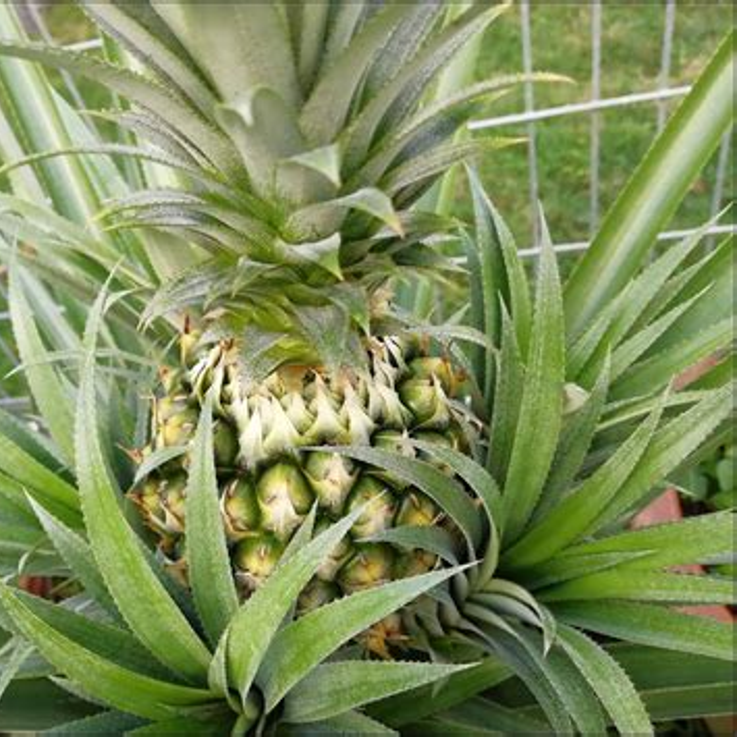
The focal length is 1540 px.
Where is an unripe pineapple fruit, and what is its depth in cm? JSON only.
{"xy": [304, 461], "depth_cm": 49.6}
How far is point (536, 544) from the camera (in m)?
0.51
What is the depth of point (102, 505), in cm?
45.9
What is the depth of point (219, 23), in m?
0.41
